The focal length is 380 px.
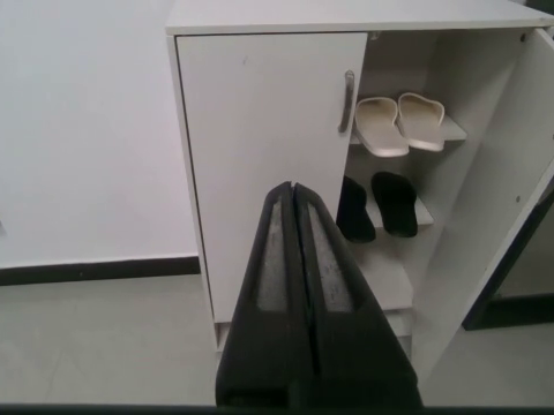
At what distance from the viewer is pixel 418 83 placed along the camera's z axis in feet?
2.636

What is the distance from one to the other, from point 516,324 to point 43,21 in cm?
134.5

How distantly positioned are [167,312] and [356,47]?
0.786 metres

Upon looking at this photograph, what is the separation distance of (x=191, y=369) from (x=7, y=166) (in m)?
0.612

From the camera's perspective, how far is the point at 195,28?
42.7 cm

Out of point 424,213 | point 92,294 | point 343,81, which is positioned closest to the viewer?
point 343,81

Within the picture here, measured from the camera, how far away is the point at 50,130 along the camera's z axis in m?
0.762

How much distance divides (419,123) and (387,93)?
180 millimetres

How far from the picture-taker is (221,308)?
0.771 metres

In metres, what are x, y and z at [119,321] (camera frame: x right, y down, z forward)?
(-0.405, 0.292, 0.949)

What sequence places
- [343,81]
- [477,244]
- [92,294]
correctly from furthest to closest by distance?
1. [92,294]
2. [477,244]
3. [343,81]

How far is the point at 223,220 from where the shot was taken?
618 mm

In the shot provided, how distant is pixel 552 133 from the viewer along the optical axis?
1.641ft

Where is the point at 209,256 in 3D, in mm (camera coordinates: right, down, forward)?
(-120, 87, 665)

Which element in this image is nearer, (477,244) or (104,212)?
(477,244)

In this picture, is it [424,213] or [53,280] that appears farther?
[53,280]

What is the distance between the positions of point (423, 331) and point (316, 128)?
0.596 meters

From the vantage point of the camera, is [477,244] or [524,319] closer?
[477,244]

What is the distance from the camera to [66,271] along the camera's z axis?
0.999 metres

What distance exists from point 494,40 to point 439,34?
172 mm

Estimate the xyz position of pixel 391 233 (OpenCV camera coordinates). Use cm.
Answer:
(22.8, 5.2, 76.3)

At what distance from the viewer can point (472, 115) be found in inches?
25.43

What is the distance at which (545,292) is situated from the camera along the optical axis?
1008 mm
